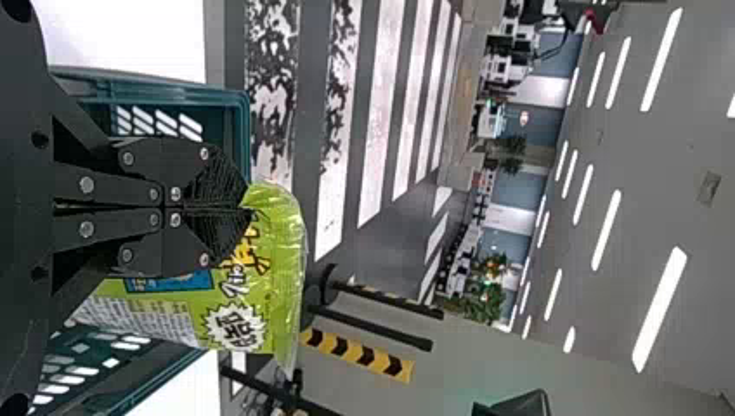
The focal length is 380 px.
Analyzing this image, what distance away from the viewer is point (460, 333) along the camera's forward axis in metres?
2.80

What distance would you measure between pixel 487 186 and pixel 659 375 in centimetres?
1189.6

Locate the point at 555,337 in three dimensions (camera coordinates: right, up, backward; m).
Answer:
(3.623, -2.529, -7.206)

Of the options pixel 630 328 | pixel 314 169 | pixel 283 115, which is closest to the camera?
pixel 283 115

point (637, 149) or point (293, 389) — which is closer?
point (293, 389)

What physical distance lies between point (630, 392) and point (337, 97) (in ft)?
8.66

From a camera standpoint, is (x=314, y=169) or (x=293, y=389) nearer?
(x=314, y=169)

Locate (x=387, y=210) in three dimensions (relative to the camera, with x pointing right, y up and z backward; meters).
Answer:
(0.209, -0.046, -3.996)

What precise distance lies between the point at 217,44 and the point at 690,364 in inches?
148.98

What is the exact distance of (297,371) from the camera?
8.548 ft

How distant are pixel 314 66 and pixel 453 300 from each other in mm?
8907

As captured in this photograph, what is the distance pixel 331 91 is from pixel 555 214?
392.08 inches

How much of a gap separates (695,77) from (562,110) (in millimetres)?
10343

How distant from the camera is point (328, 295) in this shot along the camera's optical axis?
9.492 feet

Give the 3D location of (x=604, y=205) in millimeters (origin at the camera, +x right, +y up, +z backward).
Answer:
(3826, 15, -6043)

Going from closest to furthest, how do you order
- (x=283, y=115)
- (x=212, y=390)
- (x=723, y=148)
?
1. (x=212, y=390)
2. (x=283, y=115)
3. (x=723, y=148)

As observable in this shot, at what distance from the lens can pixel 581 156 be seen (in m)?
8.82

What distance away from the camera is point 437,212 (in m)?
7.23

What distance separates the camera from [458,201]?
10476 millimetres

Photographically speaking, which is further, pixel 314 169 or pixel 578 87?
pixel 578 87

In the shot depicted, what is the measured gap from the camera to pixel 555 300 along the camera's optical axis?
792.8 cm

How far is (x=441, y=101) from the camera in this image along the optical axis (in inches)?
211.21

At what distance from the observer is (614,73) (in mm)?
7292
